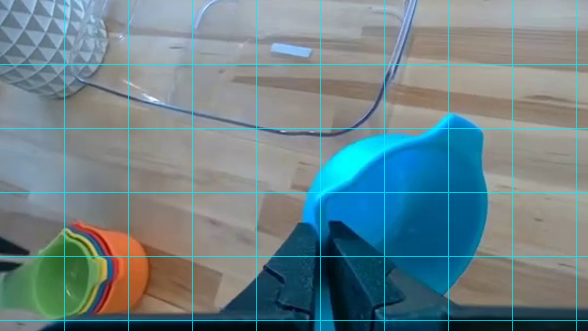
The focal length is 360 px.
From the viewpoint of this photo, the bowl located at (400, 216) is 134 millimetres away.
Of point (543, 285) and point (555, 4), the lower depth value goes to point (543, 285).
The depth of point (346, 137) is 312 millimetres.
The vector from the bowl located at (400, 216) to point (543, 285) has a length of 181 millimetres.
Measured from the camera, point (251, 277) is 307 millimetres away.
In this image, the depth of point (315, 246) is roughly 86 millimetres.
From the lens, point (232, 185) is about 334 millimetres away.
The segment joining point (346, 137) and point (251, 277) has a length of 147 millimetres.
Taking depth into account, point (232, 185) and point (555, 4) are 304 millimetres apart.
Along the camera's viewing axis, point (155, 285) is 334 millimetres out.
